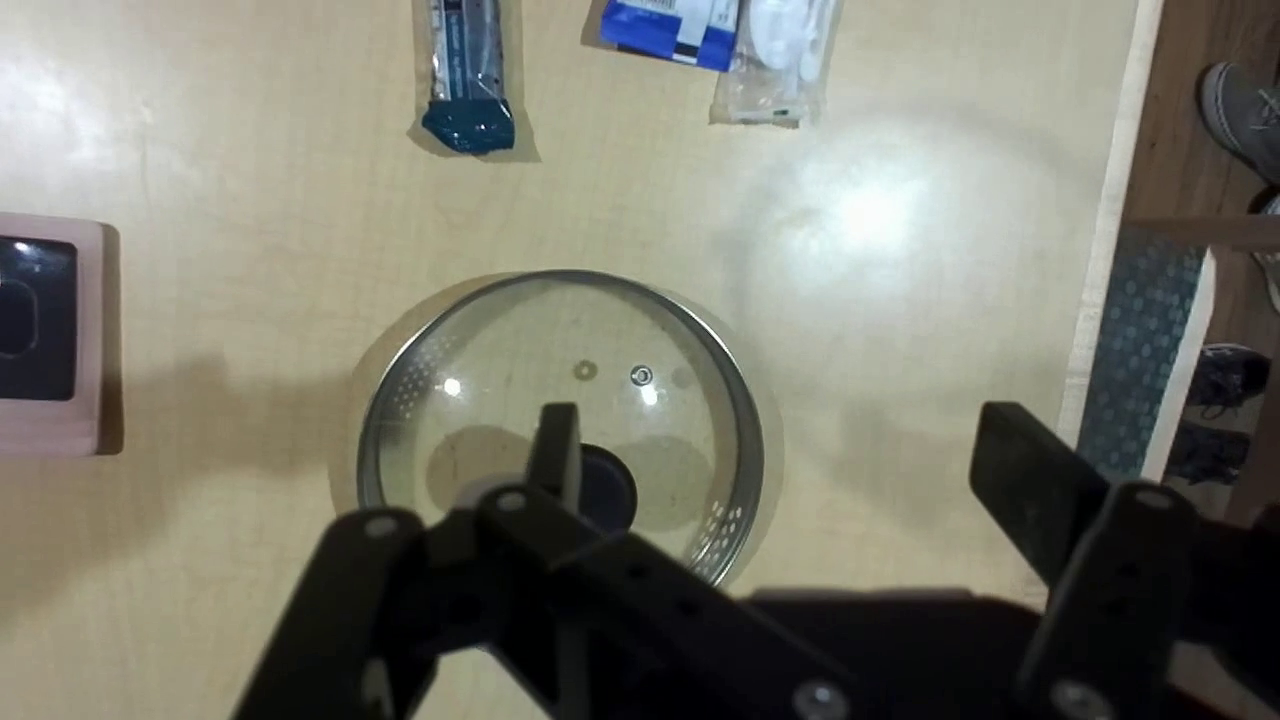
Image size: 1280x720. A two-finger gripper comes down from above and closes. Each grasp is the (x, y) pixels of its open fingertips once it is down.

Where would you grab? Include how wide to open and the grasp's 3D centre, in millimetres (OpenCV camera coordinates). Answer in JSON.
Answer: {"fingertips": [[720, 420], [766, 407]], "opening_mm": 28, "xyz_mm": [56, 29, 412]}

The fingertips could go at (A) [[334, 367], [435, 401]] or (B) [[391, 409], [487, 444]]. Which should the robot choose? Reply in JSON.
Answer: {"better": "A", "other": "misses"}

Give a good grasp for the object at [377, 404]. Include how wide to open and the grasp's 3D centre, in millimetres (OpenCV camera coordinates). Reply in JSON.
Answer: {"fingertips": [[354, 385], [409, 404]], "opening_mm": 29, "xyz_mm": [-135, 17, 377]}

